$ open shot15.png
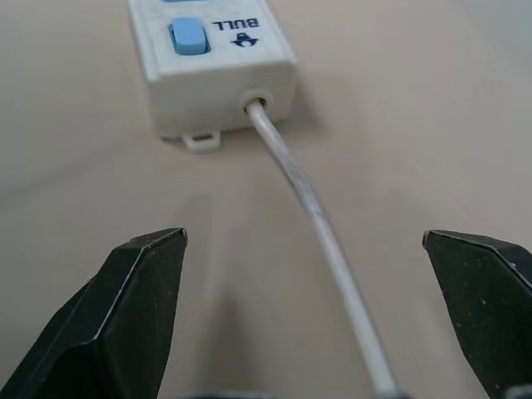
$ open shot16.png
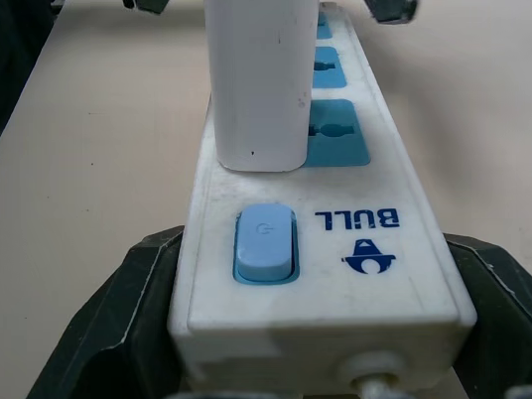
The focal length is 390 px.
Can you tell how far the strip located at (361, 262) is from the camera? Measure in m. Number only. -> 0.073
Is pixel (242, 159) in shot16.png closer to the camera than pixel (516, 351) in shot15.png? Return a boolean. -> false
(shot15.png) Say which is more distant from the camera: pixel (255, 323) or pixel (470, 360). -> pixel (255, 323)
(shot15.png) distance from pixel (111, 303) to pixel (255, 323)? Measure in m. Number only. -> 0.071
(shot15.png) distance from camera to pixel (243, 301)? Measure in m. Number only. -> 0.131
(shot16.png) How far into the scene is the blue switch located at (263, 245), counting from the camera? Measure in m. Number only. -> 0.072
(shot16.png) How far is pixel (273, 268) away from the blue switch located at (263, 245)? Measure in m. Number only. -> 0.005
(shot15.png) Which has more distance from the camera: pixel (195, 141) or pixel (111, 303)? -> pixel (195, 141)
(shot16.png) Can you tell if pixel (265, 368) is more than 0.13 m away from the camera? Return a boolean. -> false
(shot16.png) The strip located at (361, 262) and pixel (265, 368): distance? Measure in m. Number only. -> 0.026
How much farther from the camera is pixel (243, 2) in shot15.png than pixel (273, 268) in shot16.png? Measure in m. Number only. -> 0.102
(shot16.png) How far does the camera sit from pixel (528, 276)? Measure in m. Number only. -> 0.066
